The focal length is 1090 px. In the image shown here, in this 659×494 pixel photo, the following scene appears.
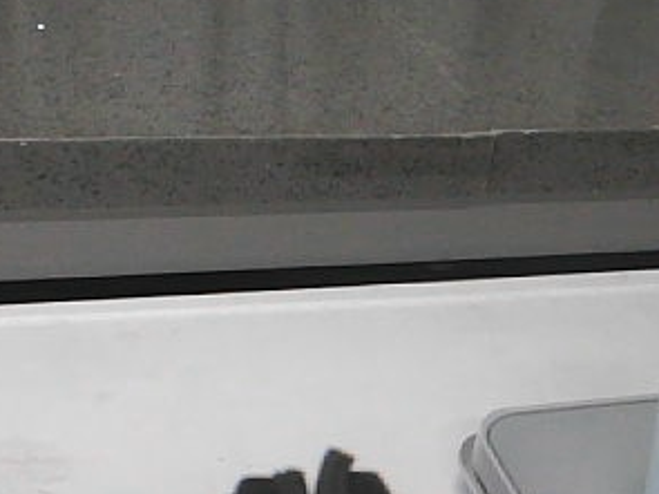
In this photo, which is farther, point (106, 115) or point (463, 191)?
point (463, 191)

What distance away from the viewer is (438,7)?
76.9 cm

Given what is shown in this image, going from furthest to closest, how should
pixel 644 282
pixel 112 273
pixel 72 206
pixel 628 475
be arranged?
1. pixel 644 282
2. pixel 112 273
3. pixel 72 206
4. pixel 628 475

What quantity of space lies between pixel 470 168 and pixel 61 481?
0.894ft

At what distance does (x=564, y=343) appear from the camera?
0.598 meters

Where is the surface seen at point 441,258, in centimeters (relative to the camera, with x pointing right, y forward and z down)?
(6.5, 64.3, 0.7)

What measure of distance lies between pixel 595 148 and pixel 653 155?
0.122 feet

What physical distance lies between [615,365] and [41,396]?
29.7 cm

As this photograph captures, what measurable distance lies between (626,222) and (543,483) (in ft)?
0.858

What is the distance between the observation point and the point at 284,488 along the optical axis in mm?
120

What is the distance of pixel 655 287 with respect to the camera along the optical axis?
0.660 m

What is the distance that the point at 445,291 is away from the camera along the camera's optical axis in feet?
2.074

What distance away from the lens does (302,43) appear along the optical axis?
0.681 metres

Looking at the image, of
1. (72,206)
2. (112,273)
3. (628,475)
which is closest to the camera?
(628,475)

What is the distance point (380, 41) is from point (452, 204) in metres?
0.133

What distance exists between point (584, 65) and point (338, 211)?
0.199m

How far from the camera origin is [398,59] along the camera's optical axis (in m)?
0.670

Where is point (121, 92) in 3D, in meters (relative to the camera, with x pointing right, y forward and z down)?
(-0.111, 0.587, -0.082)

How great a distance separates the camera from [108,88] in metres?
0.591

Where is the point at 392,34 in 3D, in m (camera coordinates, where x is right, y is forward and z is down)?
(0.040, 0.709, -0.136)

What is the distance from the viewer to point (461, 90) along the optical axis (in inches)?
25.07

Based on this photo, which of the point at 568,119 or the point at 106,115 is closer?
the point at 106,115
